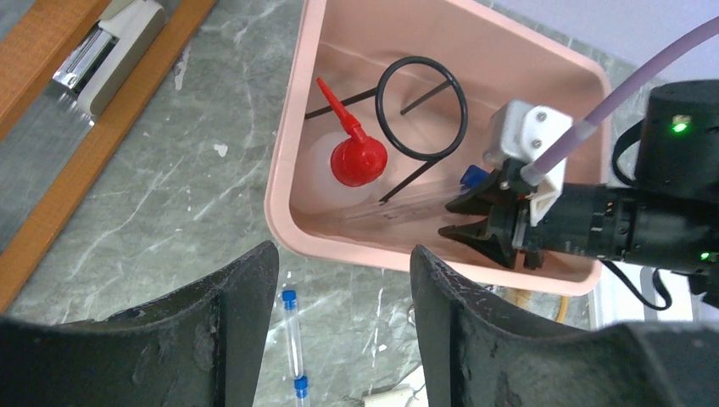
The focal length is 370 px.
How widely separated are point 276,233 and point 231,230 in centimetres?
14.3

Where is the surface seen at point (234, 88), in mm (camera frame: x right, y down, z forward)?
(-120, -113, 352)

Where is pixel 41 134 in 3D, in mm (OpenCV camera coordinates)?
(-251, -56, 285)

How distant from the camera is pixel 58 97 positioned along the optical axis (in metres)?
0.290

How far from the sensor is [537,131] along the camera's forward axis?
0.733ft

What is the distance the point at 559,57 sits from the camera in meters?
0.339

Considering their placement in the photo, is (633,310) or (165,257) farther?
(633,310)

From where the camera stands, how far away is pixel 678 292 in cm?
56.4

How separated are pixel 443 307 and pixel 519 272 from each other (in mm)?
238

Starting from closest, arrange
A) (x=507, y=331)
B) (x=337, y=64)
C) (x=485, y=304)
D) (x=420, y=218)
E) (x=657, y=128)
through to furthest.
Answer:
(x=507, y=331) < (x=485, y=304) < (x=657, y=128) < (x=337, y=64) < (x=420, y=218)

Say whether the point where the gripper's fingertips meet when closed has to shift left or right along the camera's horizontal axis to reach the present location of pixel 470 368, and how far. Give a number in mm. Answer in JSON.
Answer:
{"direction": "right", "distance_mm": 27}

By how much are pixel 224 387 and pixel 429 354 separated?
0.057 meters

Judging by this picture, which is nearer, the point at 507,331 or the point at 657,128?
the point at 507,331

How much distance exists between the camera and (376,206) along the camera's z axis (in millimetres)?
394

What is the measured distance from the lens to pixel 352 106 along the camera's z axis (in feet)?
1.296

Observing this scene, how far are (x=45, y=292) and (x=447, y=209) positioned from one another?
1.188 feet

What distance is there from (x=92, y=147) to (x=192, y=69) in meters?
0.111

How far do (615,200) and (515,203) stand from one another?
66 mm

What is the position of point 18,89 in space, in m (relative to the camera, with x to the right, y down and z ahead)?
(-0.152, -0.052, 0.162)

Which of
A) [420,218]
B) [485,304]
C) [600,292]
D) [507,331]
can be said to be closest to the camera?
[507,331]

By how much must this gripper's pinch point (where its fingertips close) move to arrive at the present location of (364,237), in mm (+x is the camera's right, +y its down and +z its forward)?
(12, 16, 236)

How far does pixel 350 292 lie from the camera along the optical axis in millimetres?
380

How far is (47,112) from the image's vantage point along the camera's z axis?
28.8 cm

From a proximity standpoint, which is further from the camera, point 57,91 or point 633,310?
point 633,310

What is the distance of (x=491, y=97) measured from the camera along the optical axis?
413 mm

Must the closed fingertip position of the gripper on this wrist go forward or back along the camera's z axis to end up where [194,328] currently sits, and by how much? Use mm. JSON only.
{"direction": "back", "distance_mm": 76}

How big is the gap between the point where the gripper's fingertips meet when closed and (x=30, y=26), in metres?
0.176
